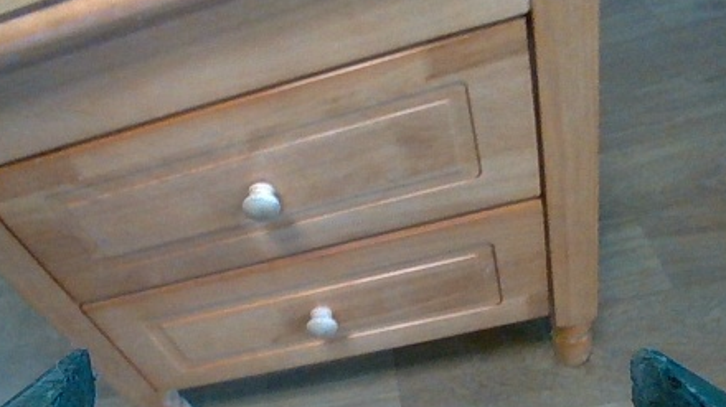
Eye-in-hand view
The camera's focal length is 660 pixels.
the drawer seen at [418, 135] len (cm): 36.7
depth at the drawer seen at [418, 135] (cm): 42.3
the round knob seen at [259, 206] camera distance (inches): 17.3
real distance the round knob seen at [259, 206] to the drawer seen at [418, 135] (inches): 4.5
